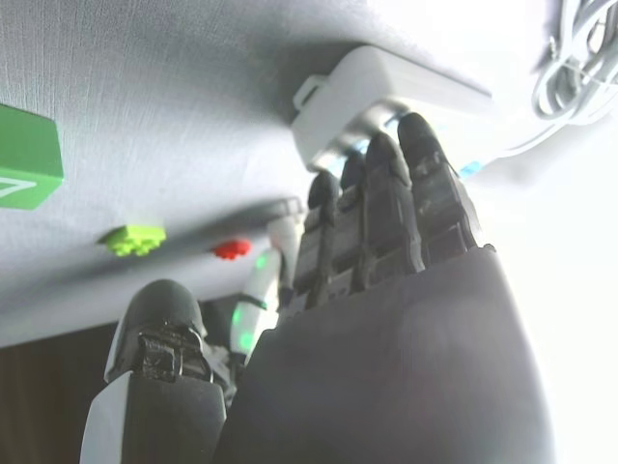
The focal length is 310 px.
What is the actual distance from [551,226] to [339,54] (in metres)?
0.58

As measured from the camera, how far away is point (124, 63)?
0.399ft

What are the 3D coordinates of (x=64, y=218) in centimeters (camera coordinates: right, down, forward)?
(-17.7, -1.5, 20.8)

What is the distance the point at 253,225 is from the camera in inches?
14.17

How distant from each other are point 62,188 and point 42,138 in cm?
6.5

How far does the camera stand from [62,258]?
0.27 m

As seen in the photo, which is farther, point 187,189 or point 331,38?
point 187,189

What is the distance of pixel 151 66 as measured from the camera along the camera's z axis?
12.7 centimetres

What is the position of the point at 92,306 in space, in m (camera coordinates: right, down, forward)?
(-0.333, 0.094, 0.440)

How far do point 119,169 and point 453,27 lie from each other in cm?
20.2

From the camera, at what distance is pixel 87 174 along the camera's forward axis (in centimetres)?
17.5

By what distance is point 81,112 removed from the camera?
0.14m

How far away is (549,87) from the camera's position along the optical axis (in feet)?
0.81

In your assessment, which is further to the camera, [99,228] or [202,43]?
[99,228]

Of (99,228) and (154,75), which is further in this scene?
(99,228)

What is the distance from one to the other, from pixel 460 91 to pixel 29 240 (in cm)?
31.6

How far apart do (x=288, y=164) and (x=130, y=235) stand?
0.14 meters

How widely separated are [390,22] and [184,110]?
0.11 m

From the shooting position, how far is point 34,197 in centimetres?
12.8

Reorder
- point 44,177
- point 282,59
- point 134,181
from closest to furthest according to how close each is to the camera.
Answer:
point 44,177
point 282,59
point 134,181

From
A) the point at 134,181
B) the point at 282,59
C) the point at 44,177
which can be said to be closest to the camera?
the point at 44,177

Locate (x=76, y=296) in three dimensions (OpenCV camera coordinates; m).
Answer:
(-0.301, 0.067, 0.372)

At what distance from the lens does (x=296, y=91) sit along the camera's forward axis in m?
0.17
